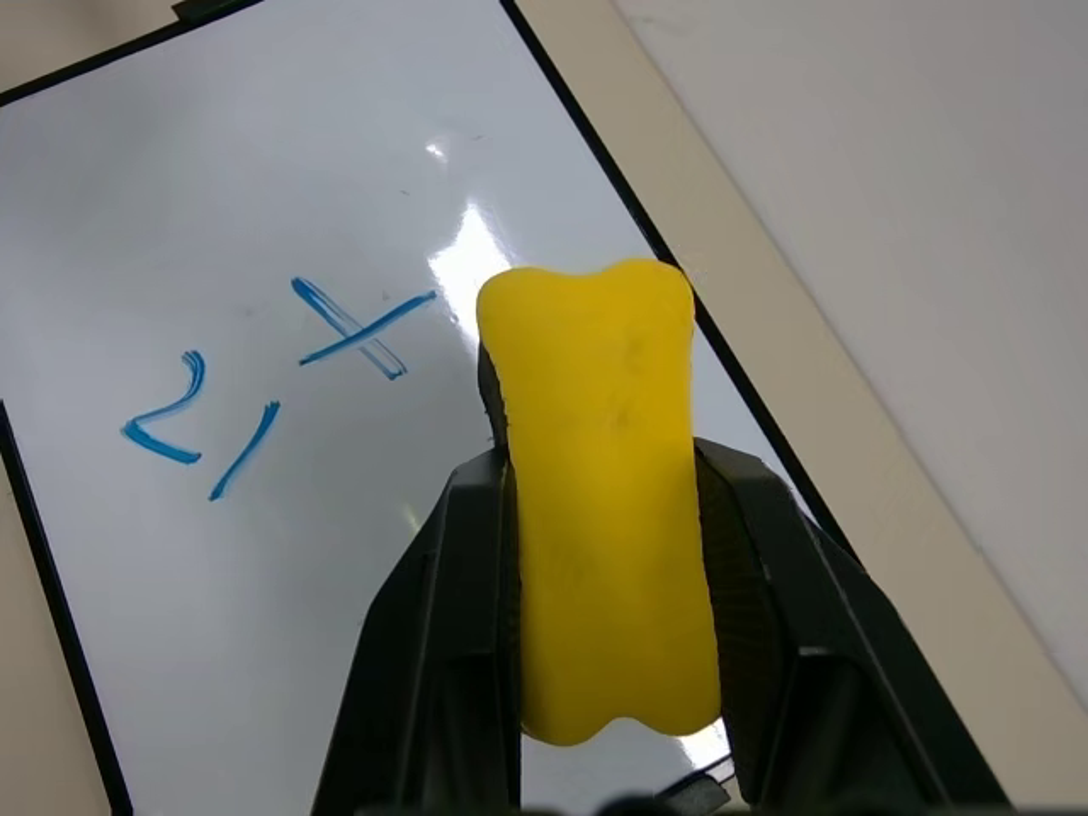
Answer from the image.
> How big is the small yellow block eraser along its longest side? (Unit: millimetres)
58
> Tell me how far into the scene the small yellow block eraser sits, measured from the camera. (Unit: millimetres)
85
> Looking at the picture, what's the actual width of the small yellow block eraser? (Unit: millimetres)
24
